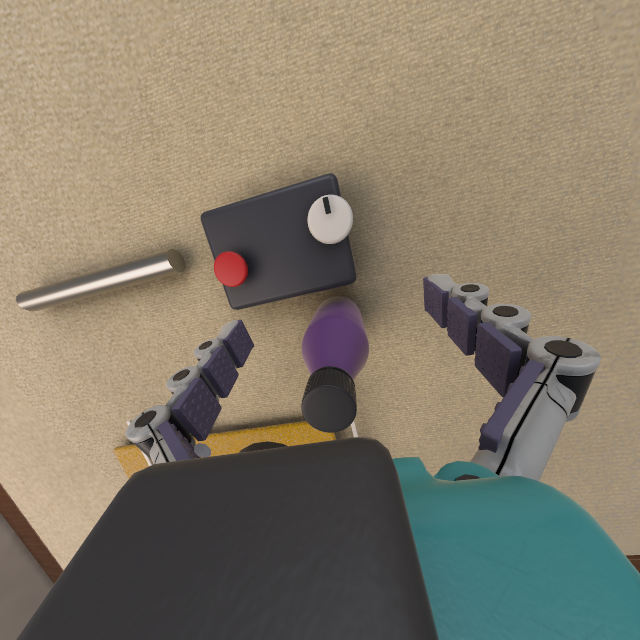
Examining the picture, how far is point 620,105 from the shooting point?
0.721ft

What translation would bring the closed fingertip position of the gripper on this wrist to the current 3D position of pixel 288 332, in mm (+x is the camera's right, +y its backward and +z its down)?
(-51, -167, 21)

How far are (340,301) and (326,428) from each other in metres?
0.157

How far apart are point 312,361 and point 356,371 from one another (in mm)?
32

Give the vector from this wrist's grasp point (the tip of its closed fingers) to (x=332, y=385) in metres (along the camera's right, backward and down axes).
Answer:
(-0.001, 0.031, 0.038)

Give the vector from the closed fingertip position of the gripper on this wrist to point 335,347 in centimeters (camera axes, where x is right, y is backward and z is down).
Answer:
(0.4, -1.2, 2.3)

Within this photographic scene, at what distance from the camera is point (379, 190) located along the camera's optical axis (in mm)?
259

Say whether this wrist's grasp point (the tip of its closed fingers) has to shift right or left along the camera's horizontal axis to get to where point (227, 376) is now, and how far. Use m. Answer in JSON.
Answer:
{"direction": "left", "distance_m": 0.057}

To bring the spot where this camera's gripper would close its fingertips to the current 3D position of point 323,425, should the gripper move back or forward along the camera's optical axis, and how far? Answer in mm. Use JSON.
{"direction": "back", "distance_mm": 25}

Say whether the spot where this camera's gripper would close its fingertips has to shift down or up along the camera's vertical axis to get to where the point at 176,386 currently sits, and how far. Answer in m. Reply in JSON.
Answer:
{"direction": "down", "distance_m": 0.034}

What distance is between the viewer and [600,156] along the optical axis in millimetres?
231

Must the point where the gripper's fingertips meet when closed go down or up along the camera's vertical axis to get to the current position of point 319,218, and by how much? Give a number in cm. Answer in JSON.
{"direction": "up", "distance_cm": 8.9}

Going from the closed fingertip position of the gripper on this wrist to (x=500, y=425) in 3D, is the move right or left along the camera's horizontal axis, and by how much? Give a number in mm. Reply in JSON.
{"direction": "right", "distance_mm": 36}

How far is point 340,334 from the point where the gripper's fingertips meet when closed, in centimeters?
2.9

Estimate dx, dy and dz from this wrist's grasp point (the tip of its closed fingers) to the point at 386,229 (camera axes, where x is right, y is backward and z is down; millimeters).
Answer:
(71, -120, -103)

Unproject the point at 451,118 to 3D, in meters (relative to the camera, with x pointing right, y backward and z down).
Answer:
(0.135, -0.236, -0.207)

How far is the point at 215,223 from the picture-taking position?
0.239 m

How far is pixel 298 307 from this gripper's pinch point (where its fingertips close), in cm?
16.1

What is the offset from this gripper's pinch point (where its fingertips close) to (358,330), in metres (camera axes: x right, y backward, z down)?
(0.024, -0.038, 0.012)

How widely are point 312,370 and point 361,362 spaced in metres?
0.041
